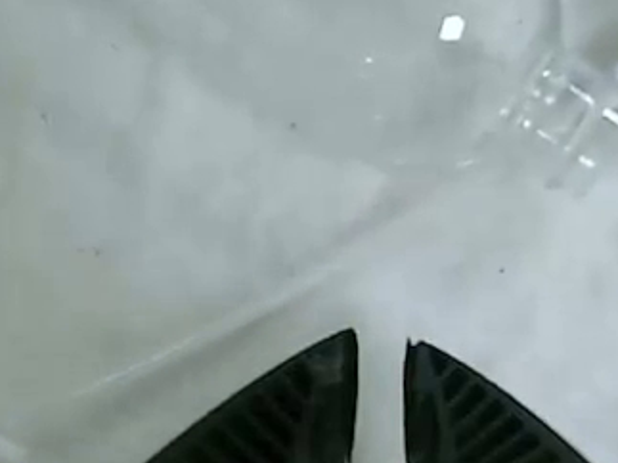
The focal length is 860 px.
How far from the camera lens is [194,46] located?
15.7 centimetres

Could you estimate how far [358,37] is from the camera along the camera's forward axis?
6.00 inches

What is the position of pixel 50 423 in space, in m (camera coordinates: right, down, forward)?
(-0.043, 0.033, 0.153)

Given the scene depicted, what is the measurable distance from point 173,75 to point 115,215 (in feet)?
0.088

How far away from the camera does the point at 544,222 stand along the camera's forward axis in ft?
0.478

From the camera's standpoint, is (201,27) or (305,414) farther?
(201,27)

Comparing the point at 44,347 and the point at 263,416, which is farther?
the point at 44,347

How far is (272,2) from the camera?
156 mm

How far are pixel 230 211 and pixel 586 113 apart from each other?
0.213 feet

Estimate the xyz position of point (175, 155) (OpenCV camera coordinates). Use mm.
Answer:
(-24, -13, 160)

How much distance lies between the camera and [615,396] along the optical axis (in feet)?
0.456

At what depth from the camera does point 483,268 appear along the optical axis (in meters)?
0.146

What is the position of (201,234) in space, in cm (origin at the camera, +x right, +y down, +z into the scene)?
(-1.9, 0.1, 15.7)

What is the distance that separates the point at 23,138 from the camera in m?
0.164

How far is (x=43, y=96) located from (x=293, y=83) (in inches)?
1.81

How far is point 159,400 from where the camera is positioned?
0.151 metres

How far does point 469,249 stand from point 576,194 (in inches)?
0.83

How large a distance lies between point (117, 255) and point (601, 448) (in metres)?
0.091

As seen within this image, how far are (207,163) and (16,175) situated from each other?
3.4 cm

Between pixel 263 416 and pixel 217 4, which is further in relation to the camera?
pixel 217 4

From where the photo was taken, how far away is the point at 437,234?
148 millimetres
